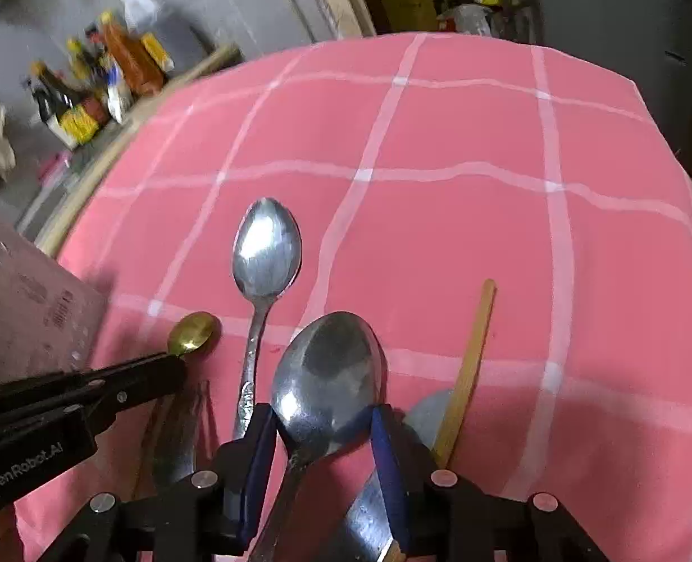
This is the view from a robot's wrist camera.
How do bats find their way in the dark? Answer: Many bats make high-pitched sounds and listen for the echoes.
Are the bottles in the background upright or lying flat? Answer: Mostly upright, some tilted in view
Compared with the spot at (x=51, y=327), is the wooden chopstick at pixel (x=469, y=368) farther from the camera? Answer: No.
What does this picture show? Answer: A robot gripper is positioned around a metal spoon on a pink checked cloth, with other utensils nearby and bottles in the background.
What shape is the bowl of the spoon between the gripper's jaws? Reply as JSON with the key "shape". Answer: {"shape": "oval"}
